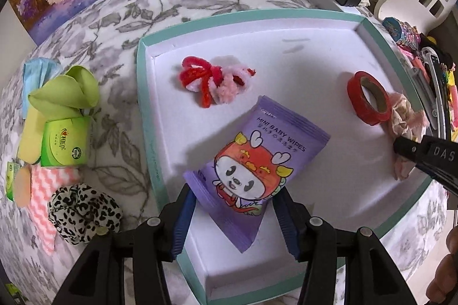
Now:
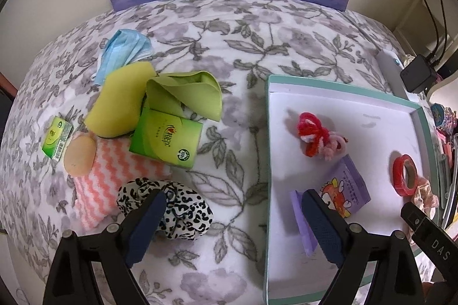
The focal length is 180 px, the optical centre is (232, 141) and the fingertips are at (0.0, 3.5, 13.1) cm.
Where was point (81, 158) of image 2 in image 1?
[22, 188]
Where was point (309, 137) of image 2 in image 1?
[196, 84]
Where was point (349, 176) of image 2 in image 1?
[270, 121]
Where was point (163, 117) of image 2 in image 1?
[58, 124]
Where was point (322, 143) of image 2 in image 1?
[214, 84]
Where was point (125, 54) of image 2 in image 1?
[35, 81]
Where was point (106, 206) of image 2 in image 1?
[49, 227]
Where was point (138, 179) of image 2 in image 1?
[57, 191]
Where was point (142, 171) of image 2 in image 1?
[61, 182]
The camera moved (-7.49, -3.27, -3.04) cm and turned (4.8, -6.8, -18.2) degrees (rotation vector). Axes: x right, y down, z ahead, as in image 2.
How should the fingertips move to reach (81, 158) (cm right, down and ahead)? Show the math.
Match in image 1: (22, 188)
Lens distortion: too large to triangulate
Depth ≈ 14.0 cm
Right of the camera ≈ -16.1 cm
Down from the camera ≈ 1.7 cm
Offset = (right, down, depth) - fingertips = (-16.1, 1.7, 14.0) - (0.0, 3.5, 13.1) = (-16.1, -1.8, 0.9) cm
Between the fingers? no
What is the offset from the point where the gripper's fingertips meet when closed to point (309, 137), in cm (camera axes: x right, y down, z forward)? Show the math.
Match in image 1: (196, 84)
Lens distortion: too large to triangulate
Depth ≈ 16.5 cm
Right of the camera ≈ 7.6 cm
Down from the camera ≈ -0.4 cm
Offset = (right, down, depth) - fingertips = (7.6, -0.4, 16.5) - (0.0, 3.5, 13.1) = (7.6, -3.9, 3.4) cm
Between the fingers? no
